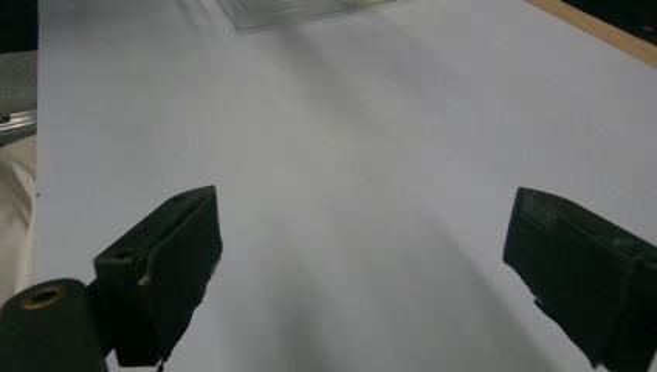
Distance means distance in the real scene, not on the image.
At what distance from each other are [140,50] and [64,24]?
0.102 m

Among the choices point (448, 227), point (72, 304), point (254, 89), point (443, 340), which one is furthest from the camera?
point (254, 89)

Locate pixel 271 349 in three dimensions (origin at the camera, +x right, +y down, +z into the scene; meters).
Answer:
(-0.025, 0.075, 0.154)

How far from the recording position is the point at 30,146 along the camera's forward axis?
11.74 inches

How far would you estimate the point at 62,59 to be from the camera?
295 millimetres

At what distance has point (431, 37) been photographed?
1.079 feet

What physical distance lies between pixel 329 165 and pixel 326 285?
8.3 centimetres

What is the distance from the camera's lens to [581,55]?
12.62 inches

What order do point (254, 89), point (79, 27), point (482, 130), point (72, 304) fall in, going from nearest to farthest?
point (72, 304) → point (482, 130) → point (254, 89) → point (79, 27)

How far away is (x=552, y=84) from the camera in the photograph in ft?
0.946

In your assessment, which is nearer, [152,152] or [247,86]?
[152,152]

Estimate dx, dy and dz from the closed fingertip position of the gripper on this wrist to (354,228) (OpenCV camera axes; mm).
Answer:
(6, 16, 81)

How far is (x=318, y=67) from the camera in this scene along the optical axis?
29.2 centimetres

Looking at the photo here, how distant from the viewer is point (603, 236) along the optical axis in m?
0.066

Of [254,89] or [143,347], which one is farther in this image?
[254,89]

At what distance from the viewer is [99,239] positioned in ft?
0.615

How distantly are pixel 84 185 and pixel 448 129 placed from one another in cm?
24.9

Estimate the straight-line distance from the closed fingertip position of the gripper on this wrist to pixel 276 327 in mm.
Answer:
83

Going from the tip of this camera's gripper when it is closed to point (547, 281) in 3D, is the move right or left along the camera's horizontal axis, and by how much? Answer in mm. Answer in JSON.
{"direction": "right", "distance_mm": 43}

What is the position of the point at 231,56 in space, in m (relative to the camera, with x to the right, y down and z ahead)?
(-0.085, -0.116, 0.299)

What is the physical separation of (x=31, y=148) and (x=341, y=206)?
291 millimetres

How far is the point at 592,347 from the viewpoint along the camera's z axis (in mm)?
67

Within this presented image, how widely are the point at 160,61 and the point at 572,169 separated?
0.335 metres

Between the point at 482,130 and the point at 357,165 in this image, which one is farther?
the point at 482,130

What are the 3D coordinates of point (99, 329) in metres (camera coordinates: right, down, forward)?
(-0.044, 0.027, 0.064)

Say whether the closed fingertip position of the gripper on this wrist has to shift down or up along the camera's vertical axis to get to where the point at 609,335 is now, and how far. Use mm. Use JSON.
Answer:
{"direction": "down", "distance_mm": 20}

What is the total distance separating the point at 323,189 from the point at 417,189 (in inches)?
2.35
